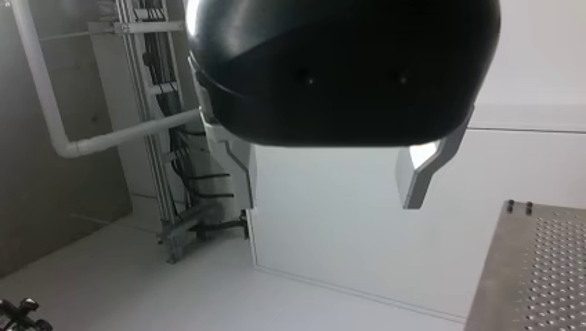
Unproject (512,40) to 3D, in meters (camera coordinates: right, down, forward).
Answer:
(0.610, -0.394, 1.201)

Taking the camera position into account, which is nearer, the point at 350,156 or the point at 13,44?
the point at 350,156

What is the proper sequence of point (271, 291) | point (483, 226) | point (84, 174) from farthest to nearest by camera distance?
1. point (84, 174)
2. point (271, 291)
3. point (483, 226)

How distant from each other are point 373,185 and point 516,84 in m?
0.52

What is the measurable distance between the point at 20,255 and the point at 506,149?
2.25 metres

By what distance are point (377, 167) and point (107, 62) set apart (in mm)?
1679

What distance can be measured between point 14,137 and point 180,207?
85.8 cm

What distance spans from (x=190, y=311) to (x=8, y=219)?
3.664ft

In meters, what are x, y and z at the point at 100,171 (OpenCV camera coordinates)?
(-1.147, -0.040, 2.446)

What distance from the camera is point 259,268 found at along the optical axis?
1.88 meters

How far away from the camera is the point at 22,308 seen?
0.59 m

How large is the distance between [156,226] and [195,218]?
18.3 cm

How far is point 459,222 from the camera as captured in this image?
132.7 cm

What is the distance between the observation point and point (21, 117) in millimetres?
2047

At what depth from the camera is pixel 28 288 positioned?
1915 millimetres

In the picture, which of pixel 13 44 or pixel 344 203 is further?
pixel 13 44

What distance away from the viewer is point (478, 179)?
124.8 centimetres

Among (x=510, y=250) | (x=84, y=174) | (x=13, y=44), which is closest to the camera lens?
(x=510, y=250)

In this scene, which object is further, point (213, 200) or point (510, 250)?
point (213, 200)

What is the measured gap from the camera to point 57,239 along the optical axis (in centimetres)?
228.3

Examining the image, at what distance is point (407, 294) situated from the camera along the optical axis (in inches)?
60.19

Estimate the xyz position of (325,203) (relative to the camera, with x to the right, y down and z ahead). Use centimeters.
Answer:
(10.3, 9.3, 156.6)

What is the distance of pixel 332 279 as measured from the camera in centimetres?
168.4
